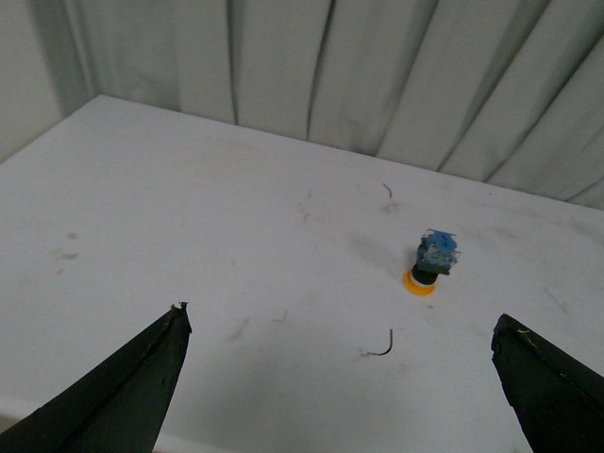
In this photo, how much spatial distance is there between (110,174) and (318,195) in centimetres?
28.5

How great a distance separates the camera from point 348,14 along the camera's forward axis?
1.539 ft

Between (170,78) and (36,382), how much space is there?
1.559 feet

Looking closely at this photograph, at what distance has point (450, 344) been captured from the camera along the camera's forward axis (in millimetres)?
395

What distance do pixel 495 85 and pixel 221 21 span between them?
38.1 centimetres

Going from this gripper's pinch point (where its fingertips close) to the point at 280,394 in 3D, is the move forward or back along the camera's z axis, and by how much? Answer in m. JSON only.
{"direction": "forward", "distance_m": 0.227}

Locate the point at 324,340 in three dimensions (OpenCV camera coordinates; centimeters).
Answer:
(2.2, 10.8, 37.5)

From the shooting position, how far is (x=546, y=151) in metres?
0.555

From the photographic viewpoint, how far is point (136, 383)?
0.074 metres

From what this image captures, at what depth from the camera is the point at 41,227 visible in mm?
421

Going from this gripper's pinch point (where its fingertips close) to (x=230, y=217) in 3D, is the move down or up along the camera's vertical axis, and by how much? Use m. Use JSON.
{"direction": "up", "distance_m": 0.040}

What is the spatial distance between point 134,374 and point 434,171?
0.632 m

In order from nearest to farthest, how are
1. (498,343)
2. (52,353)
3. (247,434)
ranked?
1. (498,343)
2. (247,434)
3. (52,353)

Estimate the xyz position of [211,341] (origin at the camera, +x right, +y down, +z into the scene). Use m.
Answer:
(-0.086, 0.103, 0.355)

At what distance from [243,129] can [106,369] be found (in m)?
0.604

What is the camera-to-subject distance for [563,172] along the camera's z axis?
58.1 cm

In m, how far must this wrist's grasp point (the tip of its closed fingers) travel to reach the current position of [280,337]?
0.282

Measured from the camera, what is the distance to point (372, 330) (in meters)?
0.392

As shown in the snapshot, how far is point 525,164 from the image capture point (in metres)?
0.585

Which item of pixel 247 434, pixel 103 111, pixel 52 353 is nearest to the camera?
pixel 247 434

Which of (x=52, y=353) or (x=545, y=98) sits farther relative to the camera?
(x=545, y=98)

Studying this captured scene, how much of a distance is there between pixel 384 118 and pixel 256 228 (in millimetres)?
274

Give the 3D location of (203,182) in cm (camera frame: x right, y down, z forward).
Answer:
(-13.7, -6.9, 52.2)

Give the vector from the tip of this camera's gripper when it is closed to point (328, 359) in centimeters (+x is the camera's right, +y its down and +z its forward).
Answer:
(1.7, 10.1, 26.0)

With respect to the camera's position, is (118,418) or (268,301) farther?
(268,301)

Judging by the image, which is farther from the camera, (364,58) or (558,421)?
(364,58)

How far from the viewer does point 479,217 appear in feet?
1.859
